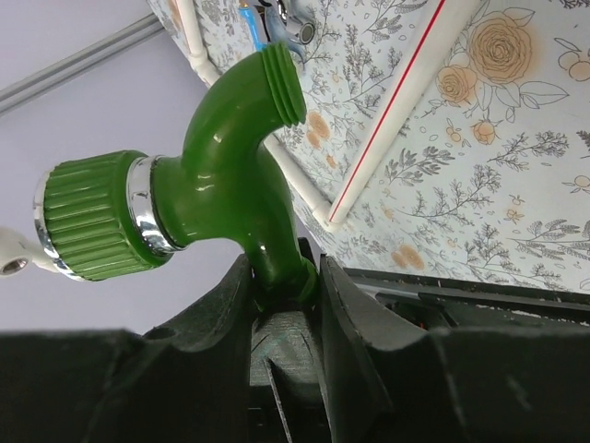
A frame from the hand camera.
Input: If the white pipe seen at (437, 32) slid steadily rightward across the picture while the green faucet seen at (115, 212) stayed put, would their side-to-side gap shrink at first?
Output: no
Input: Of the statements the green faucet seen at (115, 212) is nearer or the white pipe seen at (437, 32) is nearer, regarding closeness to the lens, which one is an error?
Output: the white pipe is nearer
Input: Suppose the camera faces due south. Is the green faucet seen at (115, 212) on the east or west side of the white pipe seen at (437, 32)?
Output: east
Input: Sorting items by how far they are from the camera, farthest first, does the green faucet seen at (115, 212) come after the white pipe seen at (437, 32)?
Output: yes
